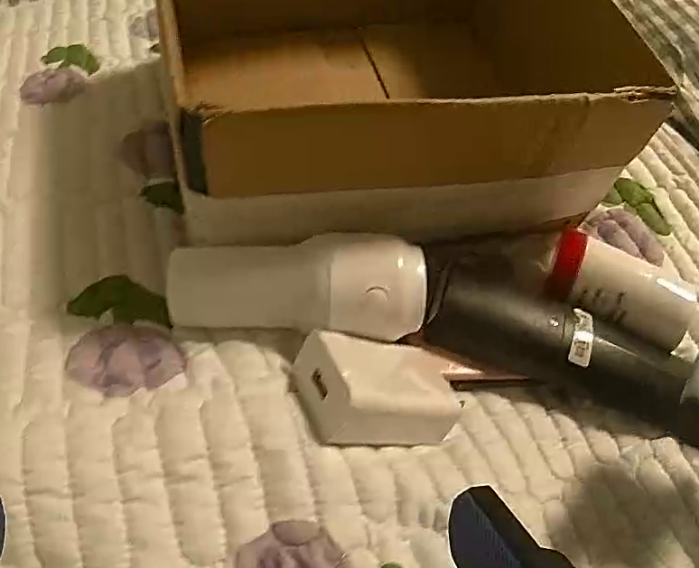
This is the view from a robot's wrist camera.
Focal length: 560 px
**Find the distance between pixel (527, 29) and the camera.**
308 millimeters

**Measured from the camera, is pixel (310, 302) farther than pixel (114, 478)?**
Yes

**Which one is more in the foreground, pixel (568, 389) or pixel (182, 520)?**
Pixel (182, 520)

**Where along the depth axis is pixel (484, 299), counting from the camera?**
227 millimeters

